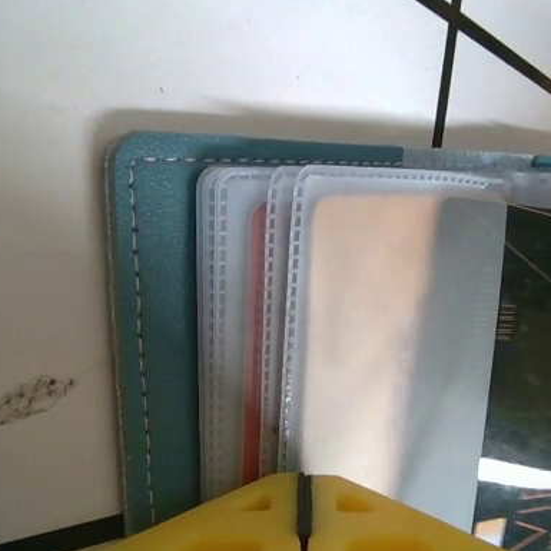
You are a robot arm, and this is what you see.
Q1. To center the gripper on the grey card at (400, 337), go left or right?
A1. The answer is right.

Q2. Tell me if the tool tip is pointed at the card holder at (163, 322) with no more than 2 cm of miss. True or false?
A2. False.

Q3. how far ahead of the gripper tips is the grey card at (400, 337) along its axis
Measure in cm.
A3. Approx. 1.7 cm.

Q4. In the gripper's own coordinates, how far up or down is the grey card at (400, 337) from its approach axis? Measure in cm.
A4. Looks like 2.2 cm up.

